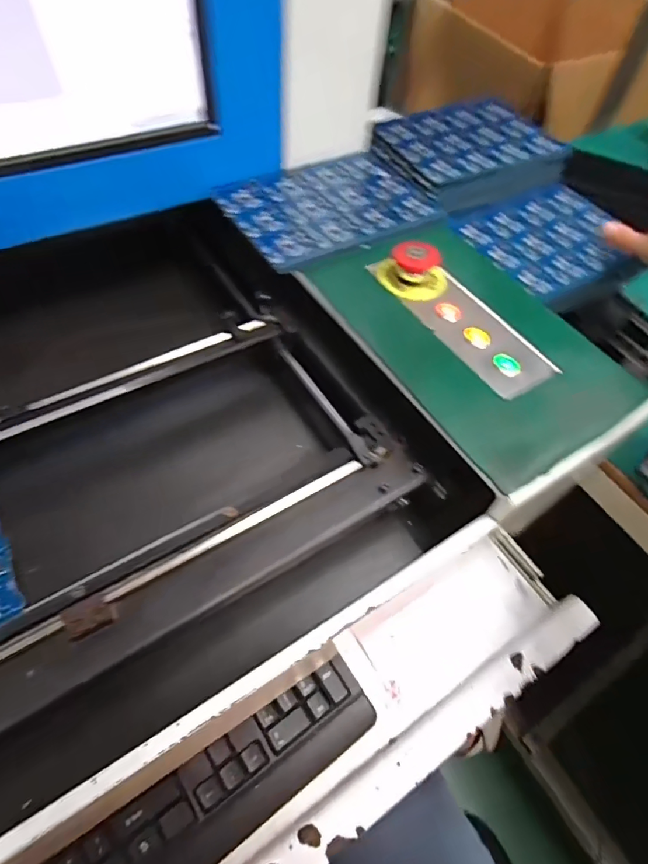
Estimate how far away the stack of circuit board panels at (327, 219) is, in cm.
46.2
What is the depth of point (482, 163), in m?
0.524
